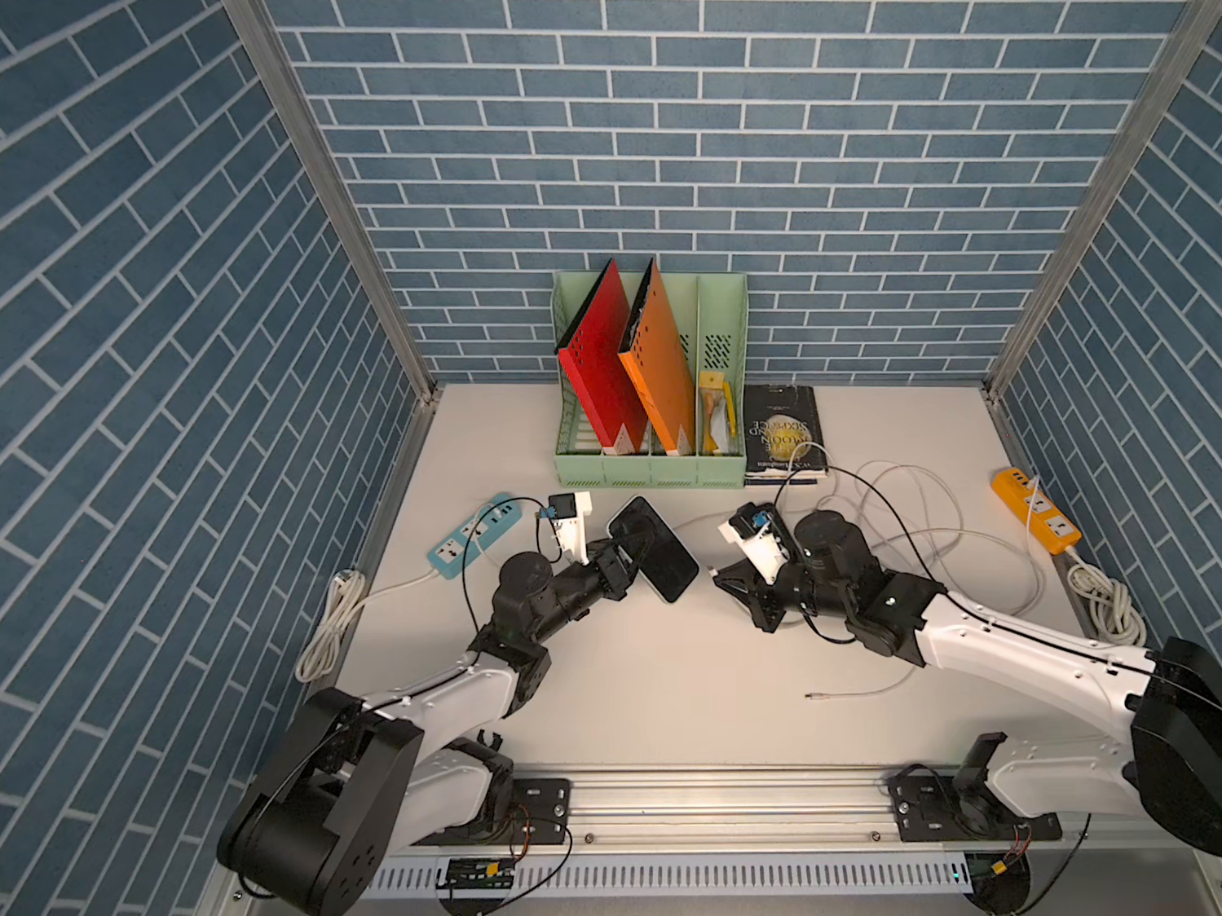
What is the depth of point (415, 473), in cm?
109.7
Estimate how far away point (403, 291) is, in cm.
110.6
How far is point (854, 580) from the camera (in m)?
0.622
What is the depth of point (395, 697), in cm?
49.6
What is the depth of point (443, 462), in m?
1.111
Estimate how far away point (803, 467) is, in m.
1.070
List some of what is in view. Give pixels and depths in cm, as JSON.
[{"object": "yellow small booklet", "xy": [719, 406], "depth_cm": 114.8}, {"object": "red folder", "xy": [588, 350], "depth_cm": 88.5}, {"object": "orange folder", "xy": [650, 352], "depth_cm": 89.2}]
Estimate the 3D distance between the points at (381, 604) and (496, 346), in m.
0.525
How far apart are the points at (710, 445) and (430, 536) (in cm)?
51.0
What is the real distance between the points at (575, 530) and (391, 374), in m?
0.630
